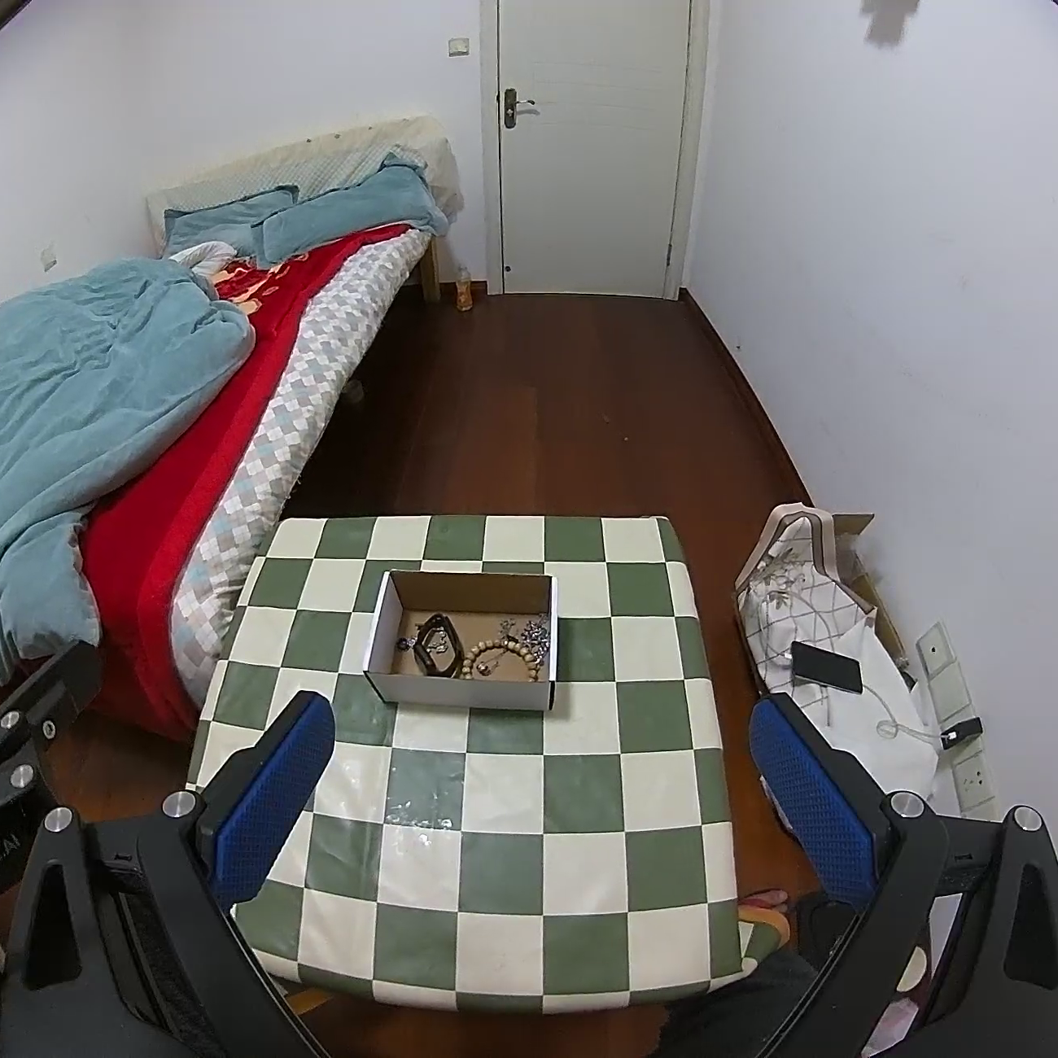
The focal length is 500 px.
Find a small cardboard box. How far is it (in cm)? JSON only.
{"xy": [474, 601], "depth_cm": 55.9}
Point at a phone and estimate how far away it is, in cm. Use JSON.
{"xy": [836, 670], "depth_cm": 78.5}
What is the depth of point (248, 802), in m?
0.07
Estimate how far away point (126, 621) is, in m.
0.51
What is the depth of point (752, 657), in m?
0.89
